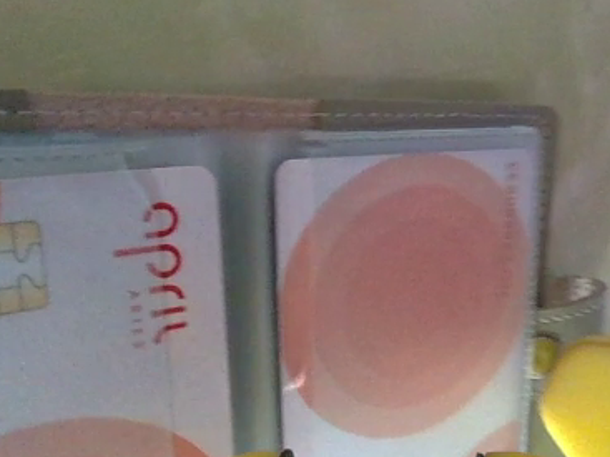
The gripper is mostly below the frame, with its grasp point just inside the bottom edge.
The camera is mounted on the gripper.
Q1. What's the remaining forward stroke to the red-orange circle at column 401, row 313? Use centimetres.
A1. I'd say 2.9 centimetres.

